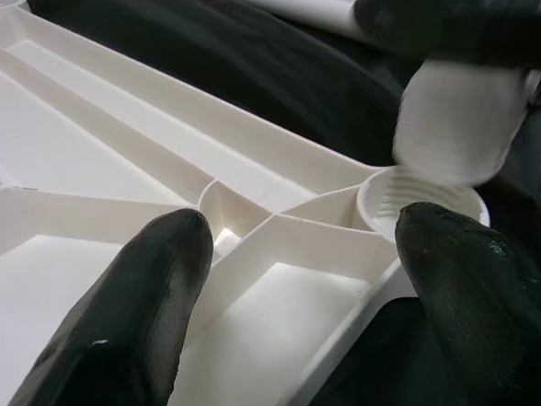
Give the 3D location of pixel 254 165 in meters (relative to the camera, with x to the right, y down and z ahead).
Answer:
(-0.010, -0.024, 0.237)

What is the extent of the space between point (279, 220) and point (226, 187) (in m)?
0.036

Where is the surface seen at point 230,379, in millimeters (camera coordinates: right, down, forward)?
(-16, 71, 148)

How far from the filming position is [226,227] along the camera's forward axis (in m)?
0.196

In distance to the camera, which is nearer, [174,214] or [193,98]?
[174,214]

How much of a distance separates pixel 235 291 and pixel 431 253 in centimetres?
10.4

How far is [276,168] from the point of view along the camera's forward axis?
0.755ft

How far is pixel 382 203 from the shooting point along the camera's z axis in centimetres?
18.4

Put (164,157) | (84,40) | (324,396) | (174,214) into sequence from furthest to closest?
(84,40) > (164,157) > (324,396) > (174,214)

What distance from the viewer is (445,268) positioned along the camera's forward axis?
2.97 inches

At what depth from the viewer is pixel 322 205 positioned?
18.1 cm

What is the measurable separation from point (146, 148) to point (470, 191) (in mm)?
177

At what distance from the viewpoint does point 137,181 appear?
0.225 metres

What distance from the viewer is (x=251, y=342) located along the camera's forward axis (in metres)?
0.159

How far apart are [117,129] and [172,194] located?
6.2cm

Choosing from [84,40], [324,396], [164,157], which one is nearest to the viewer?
[324,396]

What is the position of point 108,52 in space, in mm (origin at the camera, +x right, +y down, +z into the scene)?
(-126, -117, 287)

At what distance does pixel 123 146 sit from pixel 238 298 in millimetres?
131

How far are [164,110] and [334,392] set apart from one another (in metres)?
0.217

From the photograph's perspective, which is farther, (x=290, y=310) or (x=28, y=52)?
(x=28, y=52)

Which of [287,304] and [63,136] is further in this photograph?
[63,136]

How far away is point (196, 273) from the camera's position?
0.291 ft

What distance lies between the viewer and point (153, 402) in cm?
6.4
